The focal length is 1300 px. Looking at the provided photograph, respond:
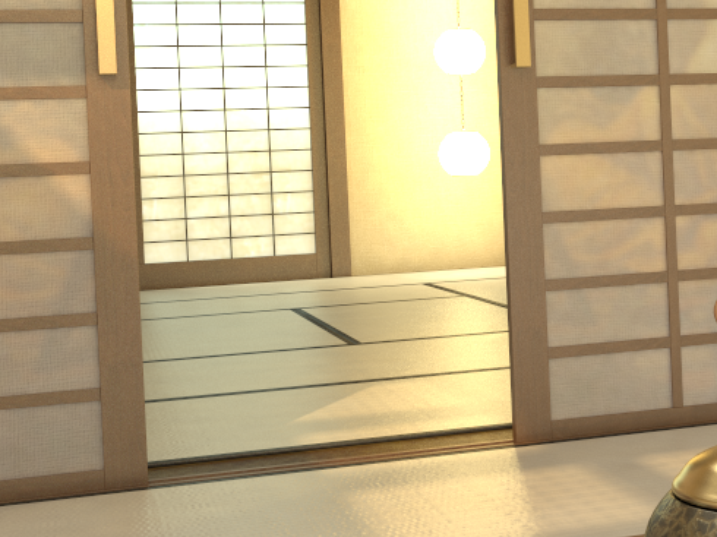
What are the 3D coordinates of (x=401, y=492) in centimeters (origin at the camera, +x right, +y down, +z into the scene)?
(10, 50, 298)

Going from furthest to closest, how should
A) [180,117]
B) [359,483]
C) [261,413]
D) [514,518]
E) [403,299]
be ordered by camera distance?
[180,117] → [403,299] → [261,413] → [359,483] → [514,518]

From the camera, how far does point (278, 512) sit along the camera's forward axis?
2882 mm

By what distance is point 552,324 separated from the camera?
3.44m

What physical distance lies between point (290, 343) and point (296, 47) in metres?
4.00

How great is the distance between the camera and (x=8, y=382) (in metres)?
3.18

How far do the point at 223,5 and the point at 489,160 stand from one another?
7.32 feet

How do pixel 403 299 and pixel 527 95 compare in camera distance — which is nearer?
pixel 527 95

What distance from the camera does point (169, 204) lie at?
9.19m

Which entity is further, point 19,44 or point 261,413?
point 261,413

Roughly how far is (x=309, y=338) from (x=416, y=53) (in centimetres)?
409

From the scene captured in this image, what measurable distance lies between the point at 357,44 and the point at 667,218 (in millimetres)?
6136

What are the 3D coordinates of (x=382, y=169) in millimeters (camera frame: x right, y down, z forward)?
(177, -725, 9471)

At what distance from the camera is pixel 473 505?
282 centimetres

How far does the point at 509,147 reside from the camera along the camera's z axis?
3378 mm

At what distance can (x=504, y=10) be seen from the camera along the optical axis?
11.0 feet

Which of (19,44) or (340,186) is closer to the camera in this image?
(19,44)

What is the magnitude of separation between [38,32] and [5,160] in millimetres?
309

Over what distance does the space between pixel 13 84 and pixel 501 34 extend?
1.21 meters

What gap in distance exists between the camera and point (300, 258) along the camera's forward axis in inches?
369

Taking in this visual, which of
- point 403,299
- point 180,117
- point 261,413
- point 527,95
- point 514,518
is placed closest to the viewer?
point 514,518

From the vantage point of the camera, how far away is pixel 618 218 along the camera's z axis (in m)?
3.46

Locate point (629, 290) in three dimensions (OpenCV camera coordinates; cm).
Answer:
(74, 6, 348)
